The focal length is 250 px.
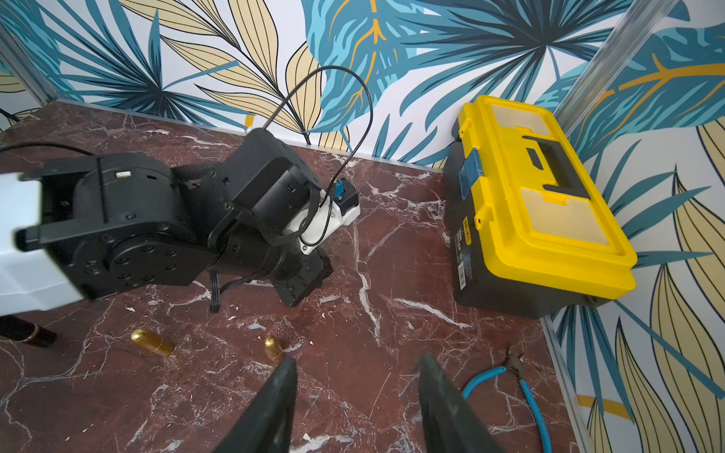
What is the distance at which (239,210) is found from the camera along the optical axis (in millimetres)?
196

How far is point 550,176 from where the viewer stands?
37.0 centimetres

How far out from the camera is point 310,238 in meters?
0.302

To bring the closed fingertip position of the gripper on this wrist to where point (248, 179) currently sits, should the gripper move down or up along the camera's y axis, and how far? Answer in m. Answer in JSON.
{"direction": "up", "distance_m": 0.082}

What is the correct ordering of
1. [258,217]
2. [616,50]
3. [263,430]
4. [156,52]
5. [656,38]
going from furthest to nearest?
[156,52]
[616,50]
[656,38]
[258,217]
[263,430]

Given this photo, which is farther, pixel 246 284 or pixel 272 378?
pixel 246 284

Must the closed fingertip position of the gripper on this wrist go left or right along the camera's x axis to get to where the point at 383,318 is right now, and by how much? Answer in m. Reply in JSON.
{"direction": "right", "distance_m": 0.042}

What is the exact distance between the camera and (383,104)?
564 mm

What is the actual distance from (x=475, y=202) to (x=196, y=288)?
0.447 m

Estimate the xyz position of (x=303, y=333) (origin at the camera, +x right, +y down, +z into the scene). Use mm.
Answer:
(-79, 152, 378)

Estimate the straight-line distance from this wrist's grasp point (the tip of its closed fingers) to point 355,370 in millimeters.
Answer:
298

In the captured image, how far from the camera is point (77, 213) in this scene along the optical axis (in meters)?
0.142

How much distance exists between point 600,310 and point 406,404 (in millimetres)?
334

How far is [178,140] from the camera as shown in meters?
0.587

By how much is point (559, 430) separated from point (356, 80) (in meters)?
0.637

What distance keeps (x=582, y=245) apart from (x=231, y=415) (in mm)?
466

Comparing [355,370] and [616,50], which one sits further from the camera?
[616,50]

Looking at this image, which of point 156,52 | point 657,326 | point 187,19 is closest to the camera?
point 657,326

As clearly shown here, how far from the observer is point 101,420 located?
0.975 ft

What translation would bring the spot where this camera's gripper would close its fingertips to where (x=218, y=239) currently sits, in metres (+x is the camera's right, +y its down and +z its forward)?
(-0.111, -0.039, 0.111)

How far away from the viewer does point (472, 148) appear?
43.4 centimetres

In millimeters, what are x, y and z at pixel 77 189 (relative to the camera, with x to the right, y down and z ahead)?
(-165, -19, 151)

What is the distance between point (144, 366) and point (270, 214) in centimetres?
29.8

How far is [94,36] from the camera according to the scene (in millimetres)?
535

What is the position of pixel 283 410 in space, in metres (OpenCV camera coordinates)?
(-0.022, 0.053, 0.078)

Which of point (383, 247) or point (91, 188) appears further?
point (383, 247)

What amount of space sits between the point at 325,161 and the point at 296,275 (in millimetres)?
358
